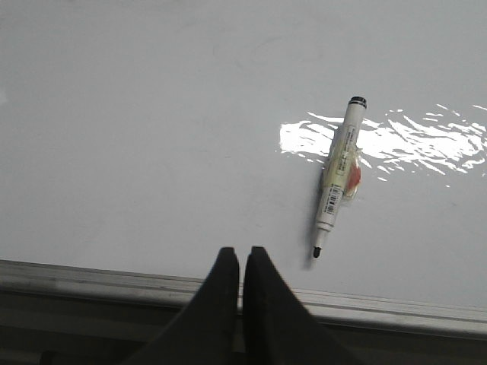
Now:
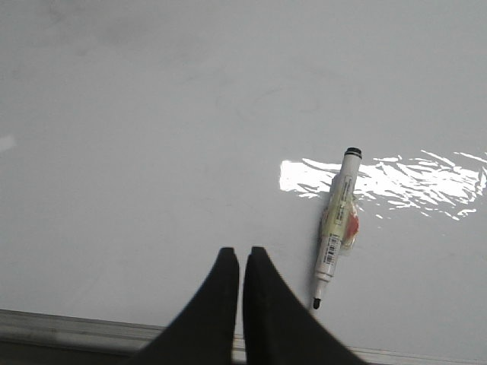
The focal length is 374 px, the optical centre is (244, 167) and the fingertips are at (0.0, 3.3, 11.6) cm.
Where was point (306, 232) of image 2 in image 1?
[307, 184]
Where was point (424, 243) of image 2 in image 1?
[427, 195]
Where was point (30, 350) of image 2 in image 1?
[30, 299]
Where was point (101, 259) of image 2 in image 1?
[99, 211]
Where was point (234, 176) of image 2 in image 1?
[233, 128]
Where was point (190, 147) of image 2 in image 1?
[187, 99]
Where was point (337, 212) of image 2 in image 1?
[339, 163]
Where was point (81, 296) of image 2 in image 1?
[81, 247]
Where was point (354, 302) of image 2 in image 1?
[355, 251]
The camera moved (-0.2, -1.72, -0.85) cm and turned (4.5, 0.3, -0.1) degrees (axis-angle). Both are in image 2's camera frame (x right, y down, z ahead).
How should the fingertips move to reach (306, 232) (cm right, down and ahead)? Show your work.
Same point in image 1: (307, 184)
Lens distortion: small
Without the rotation = (307, 184) rotated by (-4.5, -0.3, 0.1) degrees = (305, 214)
Shift in y = 214 - 232 = -18 px
Pixels from centre = 214 - 167 = 47 px
Depth = (focal length * move down - pixels from centre * move ahead) / shift = (374 * (-1.72) - 47 * (-0.85)) / (-18) = (-643.28 - (-39.95)) / (-18) = -603.33 / (-18) = 33.5 cm
Right of the camera = (x - centre x) * depth / focal length = (306 - 244) * 33.5 / 374 = 5.6 cm
Down from the camera = (y - centre y) * depth / focal length = (232 - 167) * 33.5 / 374 = 5.8 cm
Offset = (right, down, depth) - fingertips = (5.6, 5.8, 33.5) - (0.0, 3.3, 11.6) = (5.6, 2.5, 21.9) cm
Between the fingers? no
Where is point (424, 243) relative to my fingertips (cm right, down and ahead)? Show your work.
Same point in image 1: (427, 195)
Lens distortion: small
Without the rotation = (427, 195) rotated by (-4.5, -0.3, 0.1) degrees = (426, 225)
Shift in y = 225 - 243 = -18 px
Pixels from centre = 225 - 167 = 58 px
Depth = (focal length * move down - pixels from centre * move ahead) / shift = (374 * (-1.72) - 58 * (-0.85)) / (-18) = (-643.28 - (-49.3)) / (-18) = -593.98 / (-18) = 33.0 cm
Right of the camera ~ 15.7 cm
Down from the camera ~ 6.7 cm
Offset = (right, down, depth) - fingertips = (15.7, 6.7, 33.0) - (0.0, 3.3, 11.6) = (15.7, 3.4, 21.4) cm
Between the fingers? no
